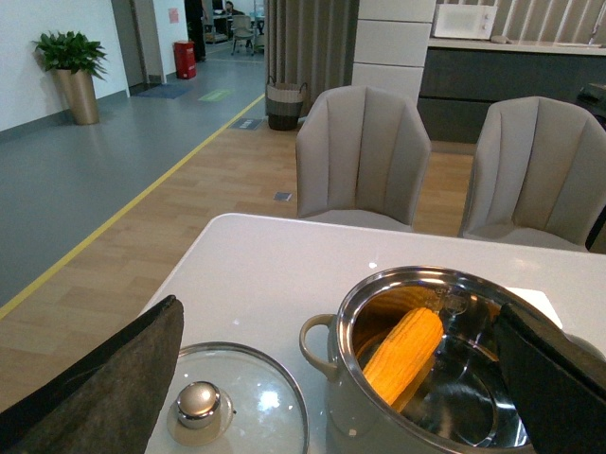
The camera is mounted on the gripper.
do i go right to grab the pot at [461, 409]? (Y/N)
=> Y
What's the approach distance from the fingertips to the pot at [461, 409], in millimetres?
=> 177 millimetres along the approach axis.
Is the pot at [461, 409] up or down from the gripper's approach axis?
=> Move down.
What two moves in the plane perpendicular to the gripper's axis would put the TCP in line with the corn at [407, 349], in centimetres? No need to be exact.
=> You'd move 11 centimetres right and 25 centimetres down.
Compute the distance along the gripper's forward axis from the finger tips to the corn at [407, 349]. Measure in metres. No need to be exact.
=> Looks like 0.21 metres.
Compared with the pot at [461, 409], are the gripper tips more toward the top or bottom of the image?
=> The gripper tips are nearer the top of the image than the pot at [461, 409].
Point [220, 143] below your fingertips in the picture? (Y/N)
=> N.
